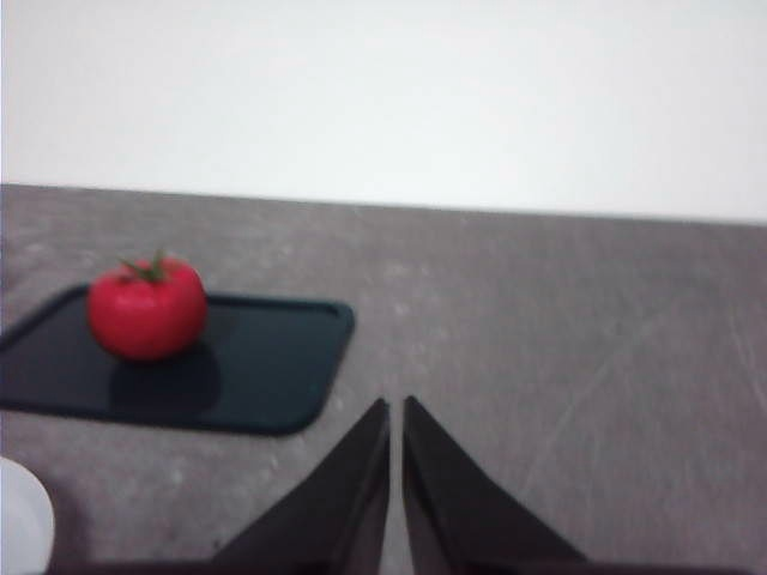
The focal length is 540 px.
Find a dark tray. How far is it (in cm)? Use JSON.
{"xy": [257, 374], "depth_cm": 38.8}
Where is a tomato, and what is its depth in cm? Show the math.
Position in the image: (148, 306)
Edge pixels: (137, 261), (157, 358)
Span in pixels = sqrt((157 - 137)^2 + (358 - 261)^2) = 99 px
Actual span ≈ 7.3 cm
Depth = focal length * actual span / span in pixels = 540 * 7.3 / 99 = 39.8 cm
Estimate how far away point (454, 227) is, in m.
0.652
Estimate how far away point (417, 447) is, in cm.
9.7
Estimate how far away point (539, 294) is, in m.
0.507
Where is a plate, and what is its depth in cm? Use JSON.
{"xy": [25, 503], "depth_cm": 28.0}
